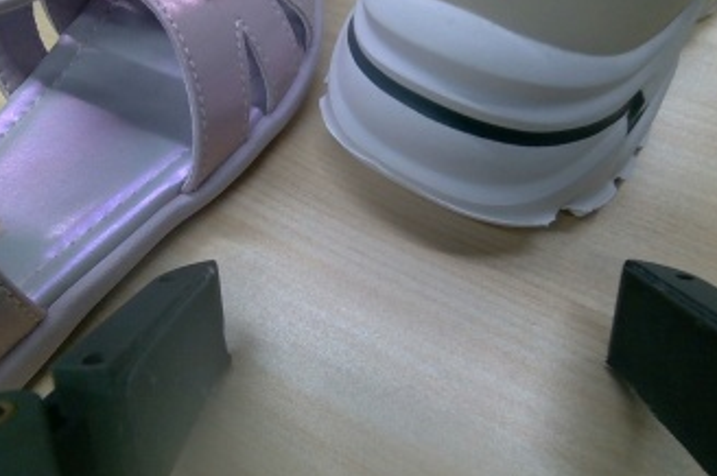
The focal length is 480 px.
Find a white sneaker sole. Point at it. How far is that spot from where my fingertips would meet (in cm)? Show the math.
Where the fingertips would meet: at (412, 284), depth ≈ 11.2 cm
White sneaker sole: at (501, 94), depth ≈ 8.6 cm
Ahead = object depth − fingertip depth = 8.6 − 11.2 = -2.6 cm
Right of the fingertips ≈ 1.4 cm
Down from the fingertips ≈ -3.6 cm
Straight-line distance = √(ahead² + right² + down²) = √((-2.6)² + 1.4² + (-3.6)²) = 4.7 cm
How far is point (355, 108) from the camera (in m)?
0.105
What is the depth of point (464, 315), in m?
0.105
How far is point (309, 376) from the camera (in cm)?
9.9
